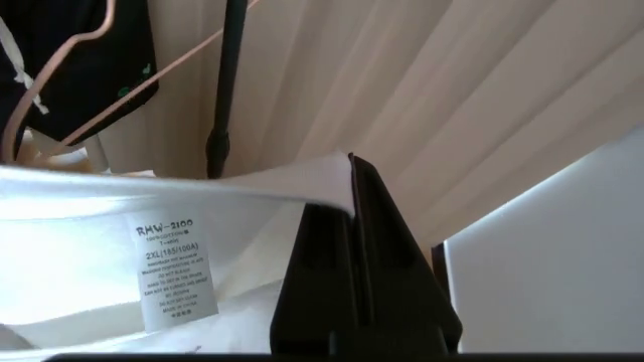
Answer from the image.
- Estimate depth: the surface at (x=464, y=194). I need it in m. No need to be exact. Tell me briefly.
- Roughly 1.2 m.
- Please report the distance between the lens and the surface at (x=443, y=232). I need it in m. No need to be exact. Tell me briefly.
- Roughly 1.5 m from the viewpoint.
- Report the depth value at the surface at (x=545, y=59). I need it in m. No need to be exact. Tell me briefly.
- Close to 0.7 m.
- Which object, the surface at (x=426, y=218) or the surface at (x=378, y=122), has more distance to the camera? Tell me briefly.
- The farther one is the surface at (x=426, y=218).
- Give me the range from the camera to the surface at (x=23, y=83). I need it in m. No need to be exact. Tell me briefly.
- 0.5 m or so.
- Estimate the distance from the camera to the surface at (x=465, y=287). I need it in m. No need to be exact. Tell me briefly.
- 1.3 m from the camera.
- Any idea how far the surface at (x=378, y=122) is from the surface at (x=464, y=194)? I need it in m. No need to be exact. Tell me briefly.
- Roughly 0.5 m.
